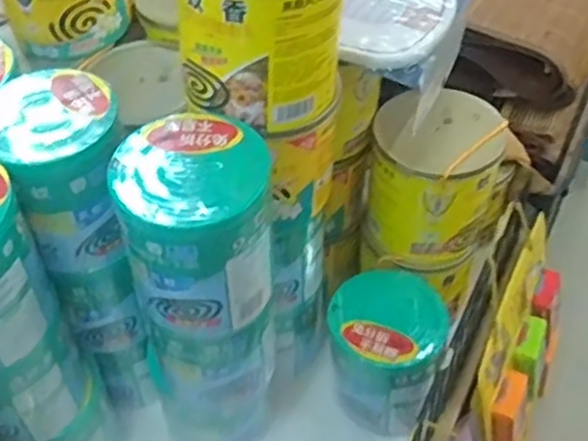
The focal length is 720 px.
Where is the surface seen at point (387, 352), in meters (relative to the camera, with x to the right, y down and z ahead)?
(0.101, 0.145, 0.827)

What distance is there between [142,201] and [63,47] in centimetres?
30.8

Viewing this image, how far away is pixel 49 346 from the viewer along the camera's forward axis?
68.9cm

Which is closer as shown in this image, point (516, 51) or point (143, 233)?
point (143, 233)

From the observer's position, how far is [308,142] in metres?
0.67

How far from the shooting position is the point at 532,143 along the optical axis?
115.9 centimetres

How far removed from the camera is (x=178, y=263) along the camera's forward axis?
0.57 metres

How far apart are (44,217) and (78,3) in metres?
0.25

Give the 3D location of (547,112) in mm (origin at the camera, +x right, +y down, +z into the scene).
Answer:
(384, -167, 1151)

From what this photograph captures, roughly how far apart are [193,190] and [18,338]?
224 millimetres

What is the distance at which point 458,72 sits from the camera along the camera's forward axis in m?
1.13

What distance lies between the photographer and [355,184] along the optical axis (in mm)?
920

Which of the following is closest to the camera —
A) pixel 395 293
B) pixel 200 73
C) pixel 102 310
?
pixel 200 73

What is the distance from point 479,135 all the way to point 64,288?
49.7 cm

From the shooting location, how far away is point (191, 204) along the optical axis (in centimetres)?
56.4

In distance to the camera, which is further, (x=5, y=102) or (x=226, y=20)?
(x=5, y=102)

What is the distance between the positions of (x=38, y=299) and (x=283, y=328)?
1.113 ft

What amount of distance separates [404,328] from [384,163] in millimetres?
189

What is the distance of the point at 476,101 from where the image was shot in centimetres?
86.5

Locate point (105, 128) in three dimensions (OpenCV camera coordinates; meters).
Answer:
(-0.170, -0.084, 0.633)

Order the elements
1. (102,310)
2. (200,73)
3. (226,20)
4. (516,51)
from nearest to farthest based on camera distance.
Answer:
(226,20), (200,73), (102,310), (516,51)

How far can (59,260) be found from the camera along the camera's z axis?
690 mm

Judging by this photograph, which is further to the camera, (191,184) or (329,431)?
(329,431)
